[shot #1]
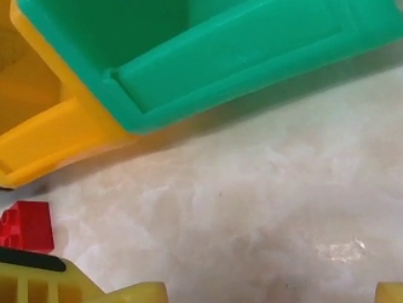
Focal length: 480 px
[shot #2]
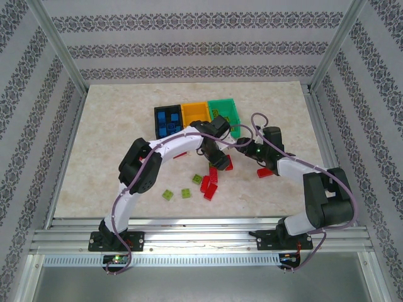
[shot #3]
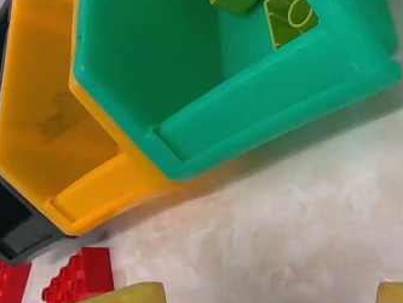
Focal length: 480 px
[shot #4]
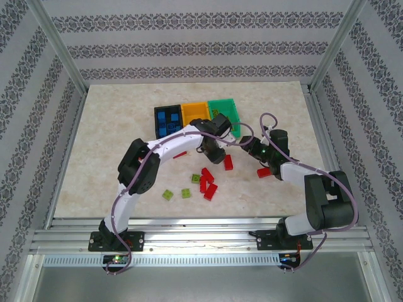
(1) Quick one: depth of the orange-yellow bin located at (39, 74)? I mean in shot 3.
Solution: 13.0 in, roughly.
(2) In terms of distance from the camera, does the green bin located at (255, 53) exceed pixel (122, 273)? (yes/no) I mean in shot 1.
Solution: no
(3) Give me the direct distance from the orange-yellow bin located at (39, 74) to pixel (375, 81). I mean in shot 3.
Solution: That's roughly 9.8 in.
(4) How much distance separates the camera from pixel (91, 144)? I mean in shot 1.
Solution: Roughly 8.9 in.
